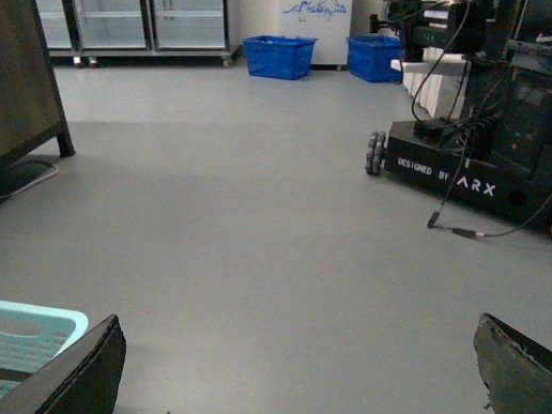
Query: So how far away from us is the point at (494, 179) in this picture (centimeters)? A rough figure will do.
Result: 123 centimeters
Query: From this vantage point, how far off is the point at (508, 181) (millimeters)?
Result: 1197 millimeters
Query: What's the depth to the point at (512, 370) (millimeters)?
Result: 86 millimeters
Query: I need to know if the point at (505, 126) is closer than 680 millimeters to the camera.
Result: Nope
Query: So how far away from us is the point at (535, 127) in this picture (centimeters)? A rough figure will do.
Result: 112 centimeters
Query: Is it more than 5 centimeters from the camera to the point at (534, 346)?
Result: Yep
